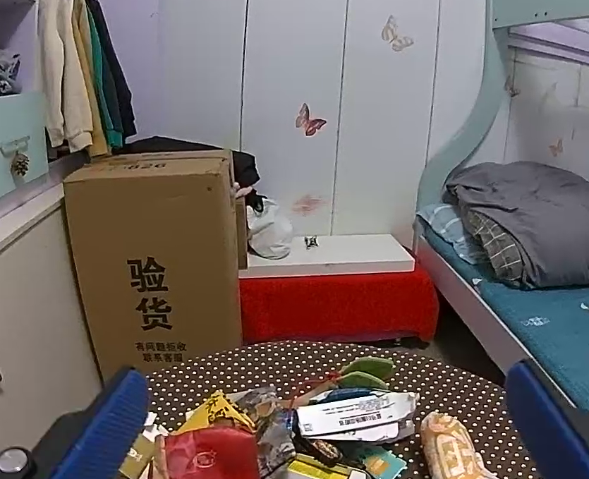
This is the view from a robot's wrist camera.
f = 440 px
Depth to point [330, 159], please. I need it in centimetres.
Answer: 180.9 cm.
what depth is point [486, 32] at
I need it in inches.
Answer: 64.4 in.
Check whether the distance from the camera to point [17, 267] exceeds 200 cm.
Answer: No.
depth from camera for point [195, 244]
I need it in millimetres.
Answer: 1120 mm.
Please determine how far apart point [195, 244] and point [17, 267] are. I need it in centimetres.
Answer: 46.7 cm.
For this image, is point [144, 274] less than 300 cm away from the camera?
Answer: Yes.
